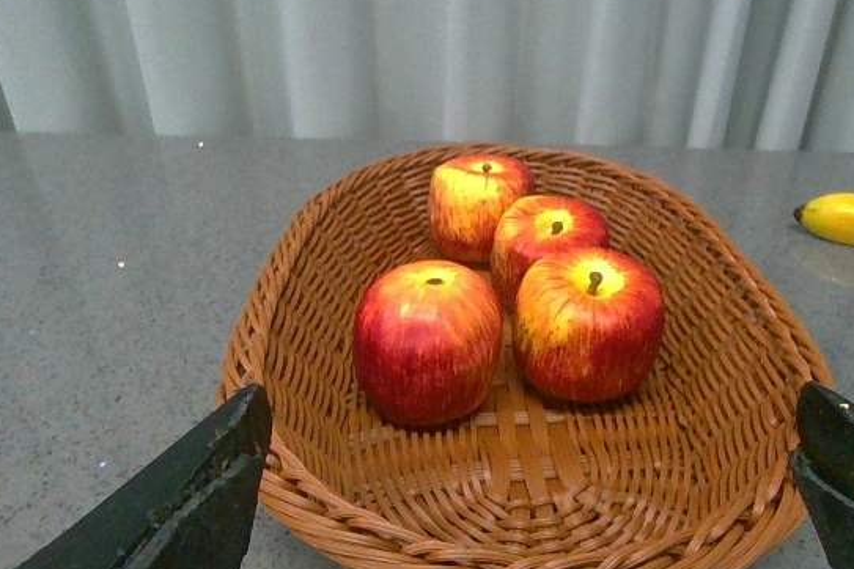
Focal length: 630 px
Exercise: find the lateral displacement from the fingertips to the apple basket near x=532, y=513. Right: 17 mm.
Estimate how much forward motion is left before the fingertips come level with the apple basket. 87 mm.
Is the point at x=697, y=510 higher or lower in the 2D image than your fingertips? Lower.
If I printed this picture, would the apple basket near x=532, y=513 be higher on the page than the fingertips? No.
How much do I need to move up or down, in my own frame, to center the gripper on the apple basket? Down: 140 mm.
